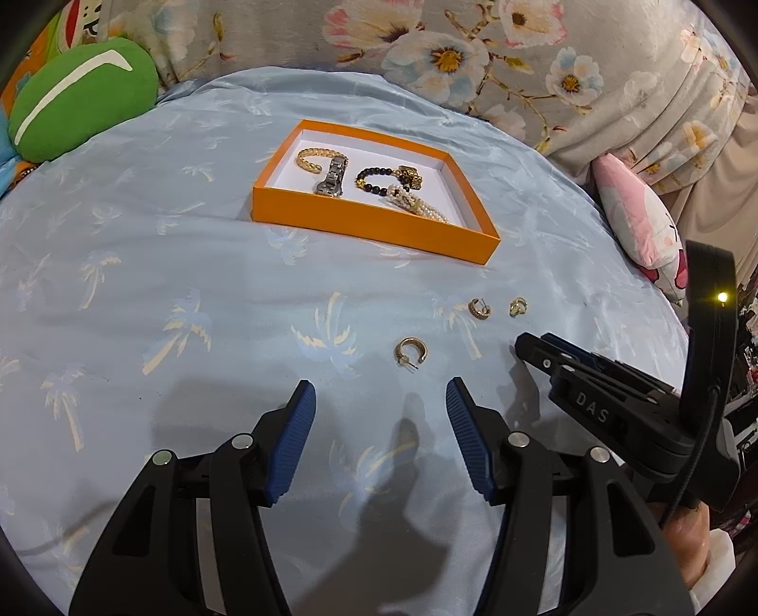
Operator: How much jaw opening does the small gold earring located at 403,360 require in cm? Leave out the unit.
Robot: 1.8
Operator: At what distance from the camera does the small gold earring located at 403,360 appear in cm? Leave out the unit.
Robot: 16.3
